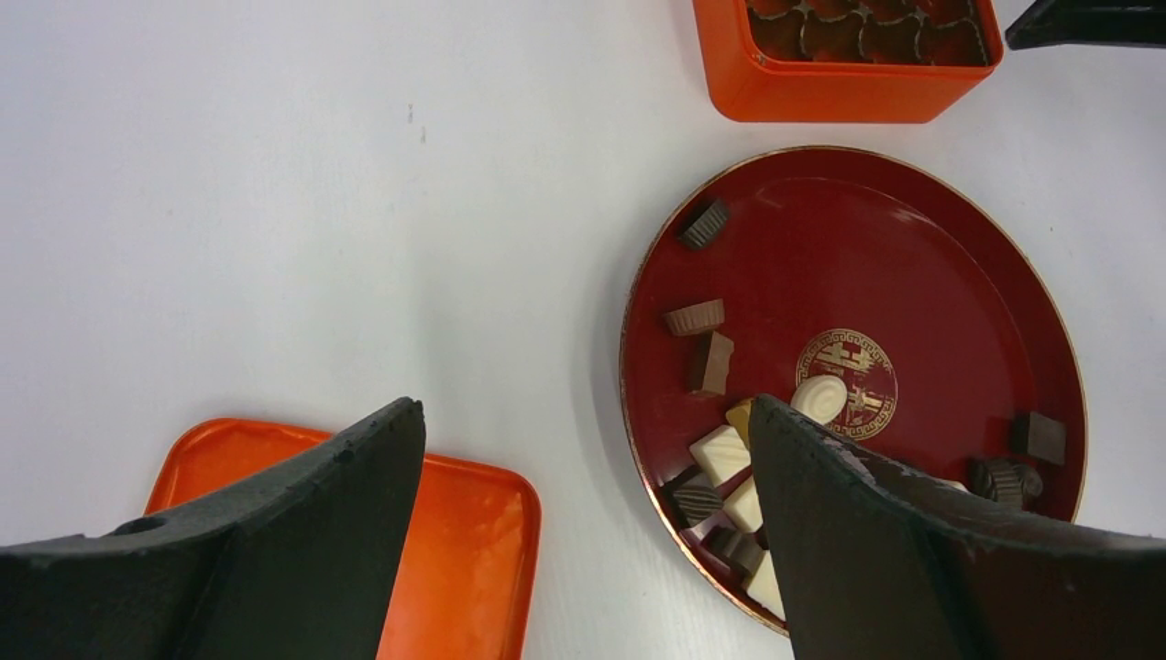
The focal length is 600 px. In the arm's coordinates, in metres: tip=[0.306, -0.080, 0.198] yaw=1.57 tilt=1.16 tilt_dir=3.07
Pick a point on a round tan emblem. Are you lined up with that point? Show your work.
Round tan emblem: pixel (843, 354)
Spot straight below the gripper: (534, 455)
Error right in the image: about 0.192 m
Error up in the image: about 0.063 m
Image right, in the arm's axes = (cos(yaw), sin(yaw)) = (cos(1.57), sin(1.57)) = (0.001, 1.000)
Image up, in the arm's axes = (-sin(yaw), cos(yaw)) = (-1.000, 0.001)
Move = error right * image right + error up * image up = 0.192 * (0.001, 1.000) + 0.063 * (-1.000, 0.001) = (-0.063, 0.192) m
New position = tip + move = (0.306, -0.080) + (-0.063, 0.192) = (0.243, 0.112) m
Length of the move = sqrt((-0.063)^2 + 0.192^2) = 0.202 m
Lined up (within 0.02 m)? 0.202 >= 0.02, so no
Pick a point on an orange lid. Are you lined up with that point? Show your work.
Orange lid: pixel (459, 605)
Spot straight below the gripper: (534, 455)
Error right in the image: about -0.037 m
Error up in the image: about -0.075 m
Image right, in the arm's axes = (cos(yaw), sin(yaw)) = (cos(1.57), sin(1.57)) = (0.001, 1.000)
Image up, in the arm's axes = (-sin(yaw), cos(yaw)) = (-1.000, 0.001)
Move = error right * image right + error up * image up = -0.037 * (0.001, 1.000) + (-0.075) * (-1.000, 0.001) = (0.075, -0.037) m
New position = tip + move = (0.306, -0.080) + (0.075, -0.037) = (0.381, -0.117) m
Length of the move = sqrt(0.075^2 + (-0.037)^2) = 0.084 m
Lined up (within 0.02 m)? 0.084 >= 0.02, so no
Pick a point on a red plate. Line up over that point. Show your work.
Red plate: pixel (880, 289)
Spot straight below the gripper: (534, 455)
Error right in the image: about 0.225 m
Error up in the image: about 0.108 m
Image right, in the arm's axes = (cos(yaw), sin(yaw)) = (cos(1.57), sin(1.57)) = (0.001, 1.000)
Image up, in the arm's axes = (-sin(yaw), cos(yaw)) = (-1.000, 0.001)
Move = error right * image right + error up * image up = 0.225 * (0.001, 1.000) + 0.108 * (-1.000, 0.001) = (-0.108, 0.225) m
New position = tip + move = (0.306, -0.080) + (-0.108, 0.225) = (0.198, 0.145) m
Length of the move = sqrt((-0.108)^2 + 0.225^2) = 0.250 m
Lined up before moving (within 0.02 m)? 0.250 >= 0.02, so no
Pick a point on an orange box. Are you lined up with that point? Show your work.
Orange box: pixel (763, 88)
Spot straight below the gripper: (534, 455)
Error right in the image: about 0.136 m
Error up in the image: about 0.223 m
Image right, in the arm's axes = (cos(yaw), sin(yaw)) = (cos(1.57), sin(1.57)) = (0.001, 1.000)
Image up, in the arm's axes = (-sin(yaw), cos(yaw)) = (-1.000, 0.001)
Move = error right * image right + error up * image up = 0.136 * (0.001, 1.000) + 0.223 * (-1.000, 0.001) = (-0.223, 0.136) m
New position = tip + move = (0.306, -0.080) + (-0.223, 0.136) = (0.083, 0.056) m
Length of the move = sqrt((-0.223)^2 + 0.136^2) = 0.261 m
Lined up (within 0.02 m)? 0.261 >= 0.02, so no
